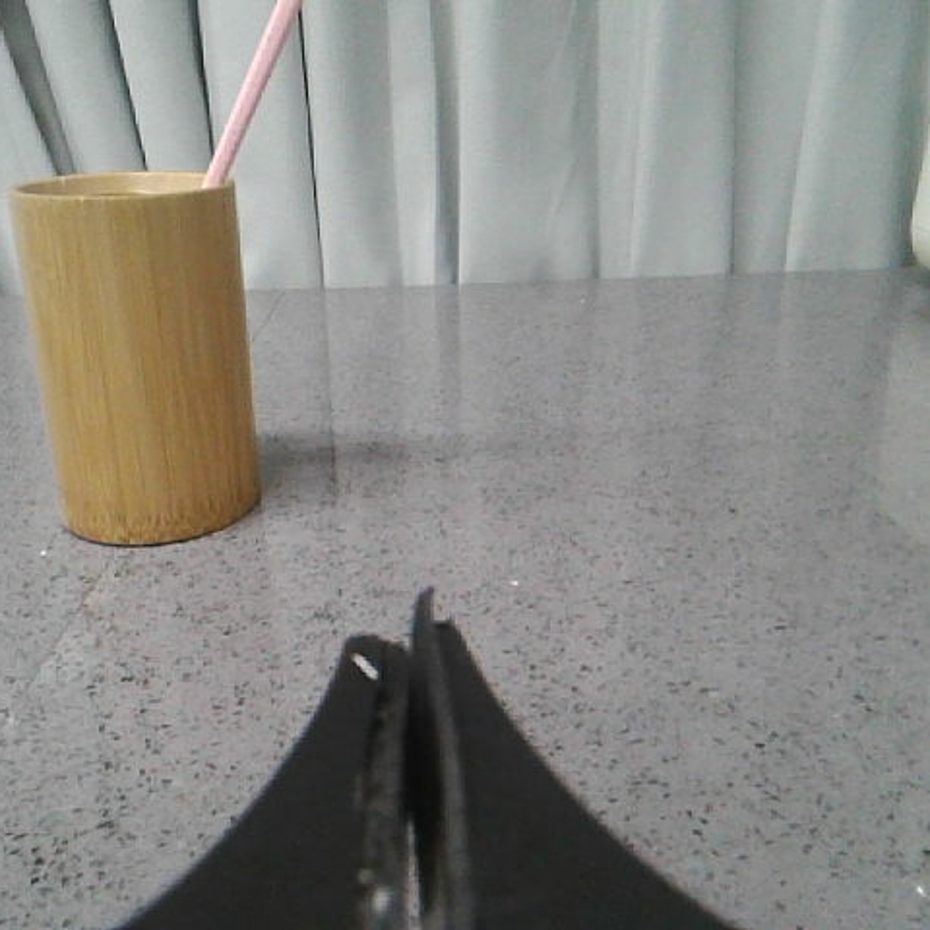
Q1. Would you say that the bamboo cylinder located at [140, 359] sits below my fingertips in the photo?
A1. No.

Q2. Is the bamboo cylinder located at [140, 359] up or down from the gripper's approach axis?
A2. To aim directly at the bamboo cylinder located at [140, 359], the end effector must shift, in its own frame, down.

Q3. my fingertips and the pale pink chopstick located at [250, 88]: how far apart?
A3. The distance separating the pale pink chopstick located at [250, 88] from the fingertips is 28.0 centimeters.

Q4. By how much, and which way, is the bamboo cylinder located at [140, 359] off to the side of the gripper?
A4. The sideways correction needed to align the end effector with the bamboo cylinder located at [140, 359] is 9.3 centimeters to the left.

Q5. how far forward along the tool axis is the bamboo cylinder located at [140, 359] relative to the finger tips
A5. The gripper's remaining advance to be level with the bamboo cylinder located at [140, 359] is 23.0 centimeters.

